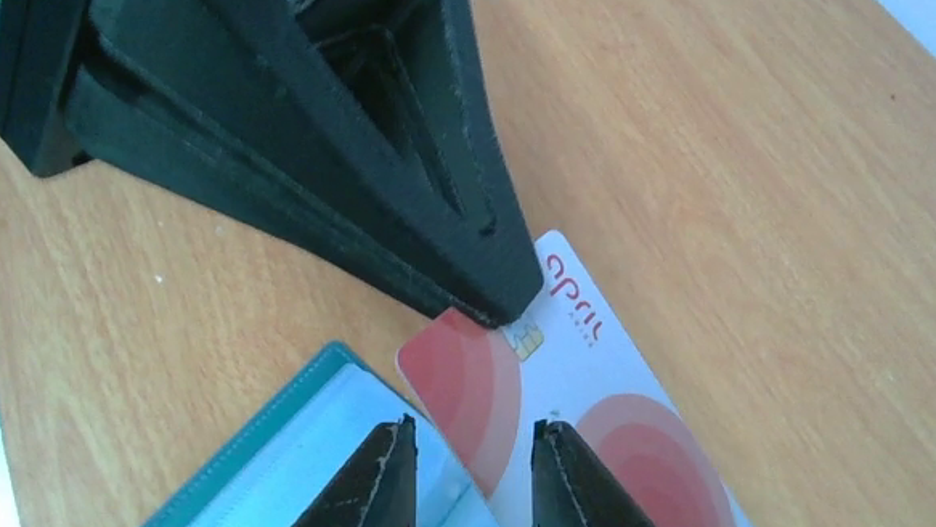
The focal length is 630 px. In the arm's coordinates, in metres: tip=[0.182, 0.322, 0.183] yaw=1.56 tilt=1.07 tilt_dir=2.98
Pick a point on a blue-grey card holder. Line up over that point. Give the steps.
Blue-grey card holder: at (289, 495)
Where the gripper would land: (471, 457)
Offset right in the image ≈ -0.025 m
Offset up in the image ≈ 0.024 m (as if seen from straight overhead; perspective puts the point's pixel below the landing spot)
Image right, in the arm's axes = (cos(yaw), sin(yaw)) = (cos(1.56), sin(1.56)) = (0.011, 1.000)
Image up, in the arm's axes = (-sin(yaw), cos(yaw)) = (-1.000, 0.011)
Move = offset right · image right + offset up · image up = -0.025 · (0.011, 1.000) + 0.024 · (-1.000, 0.011) = (-0.024, -0.025) m
Goal = tip + move = (0.182, 0.322) + (-0.024, -0.025) = (0.158, 0.297) m
Distance to move = √((-0.024)² + (-0.025)²) = 0.035 m
Lined up already (within 0.02 m)? 0.035 ≥ 0.02, so no
